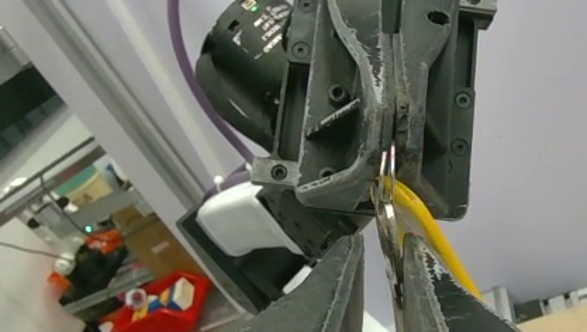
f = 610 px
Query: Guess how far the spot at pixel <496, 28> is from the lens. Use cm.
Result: Maybe 67.2 cm.
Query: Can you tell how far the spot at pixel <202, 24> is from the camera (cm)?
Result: The camera is 77.2 cm from the spot at pixel <202, 24>.
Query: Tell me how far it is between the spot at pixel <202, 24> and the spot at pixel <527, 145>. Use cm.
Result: ~42.8 cm
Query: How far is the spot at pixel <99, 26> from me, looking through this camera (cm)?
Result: The camera is 76.6 cm from the spot at pixel <99, 26>.
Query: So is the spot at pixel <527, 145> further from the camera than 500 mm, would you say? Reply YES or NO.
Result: YES
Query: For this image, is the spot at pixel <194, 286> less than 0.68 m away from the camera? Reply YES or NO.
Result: NO
